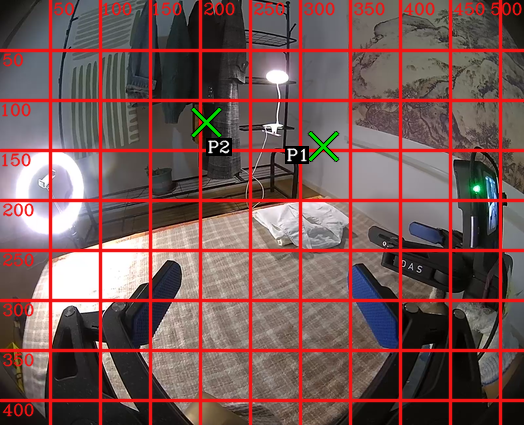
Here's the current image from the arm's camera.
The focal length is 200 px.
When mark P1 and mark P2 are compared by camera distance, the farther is mark P1.
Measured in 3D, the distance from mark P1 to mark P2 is 927 mm.
